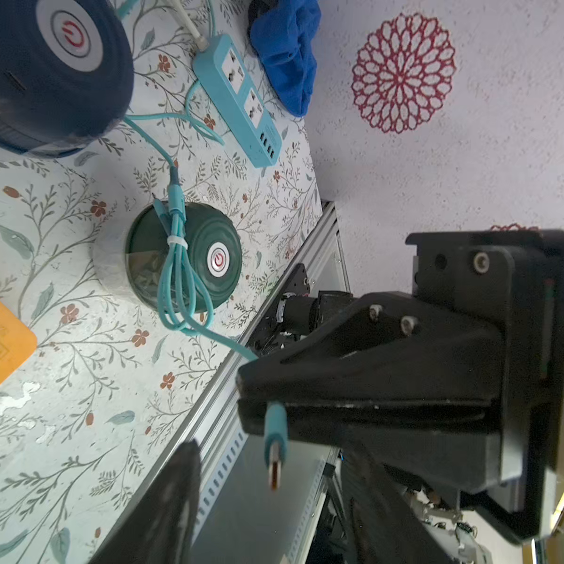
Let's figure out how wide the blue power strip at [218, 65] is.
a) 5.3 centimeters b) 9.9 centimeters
a)
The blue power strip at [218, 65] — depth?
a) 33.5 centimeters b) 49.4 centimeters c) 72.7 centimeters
a)
